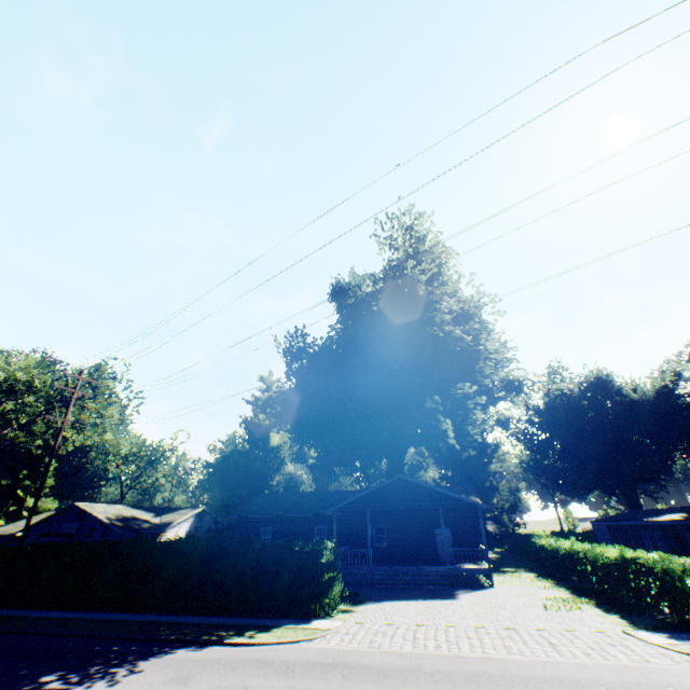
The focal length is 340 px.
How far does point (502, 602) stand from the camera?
55.9 ft

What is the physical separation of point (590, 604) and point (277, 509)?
23008 millimetres

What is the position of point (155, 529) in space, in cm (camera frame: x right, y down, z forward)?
(-1711, 1672, 3120)

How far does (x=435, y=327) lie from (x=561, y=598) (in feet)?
64.5

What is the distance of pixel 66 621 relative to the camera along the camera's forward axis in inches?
579

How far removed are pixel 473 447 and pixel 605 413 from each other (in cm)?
2152

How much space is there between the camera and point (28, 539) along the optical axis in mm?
30250

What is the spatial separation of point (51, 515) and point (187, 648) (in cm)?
2818

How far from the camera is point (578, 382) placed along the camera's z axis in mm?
48969

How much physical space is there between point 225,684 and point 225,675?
63 cm

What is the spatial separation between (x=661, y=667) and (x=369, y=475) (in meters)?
34.4

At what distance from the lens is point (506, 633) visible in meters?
12.1

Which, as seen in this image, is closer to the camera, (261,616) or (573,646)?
(573,646)

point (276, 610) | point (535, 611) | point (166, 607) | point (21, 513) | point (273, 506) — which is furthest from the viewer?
point (21, 513)

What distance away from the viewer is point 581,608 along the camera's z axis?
15.5 m

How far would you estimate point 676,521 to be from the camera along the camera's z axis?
1034 inches

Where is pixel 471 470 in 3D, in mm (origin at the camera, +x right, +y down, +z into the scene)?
(12829, 12719, 34938)

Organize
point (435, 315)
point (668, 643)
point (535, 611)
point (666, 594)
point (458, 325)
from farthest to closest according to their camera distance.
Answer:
point (458, 325) > point (435, 315) > point (535, 611) > point (666, 594) > point (668, 643)

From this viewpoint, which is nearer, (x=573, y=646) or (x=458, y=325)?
(x=573, y=646)

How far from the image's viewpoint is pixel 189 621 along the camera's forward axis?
14320mm

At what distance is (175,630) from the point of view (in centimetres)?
1311

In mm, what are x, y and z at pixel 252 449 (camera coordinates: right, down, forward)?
(-12433, 14032, 46531)

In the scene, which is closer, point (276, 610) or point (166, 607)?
point (276, 610)
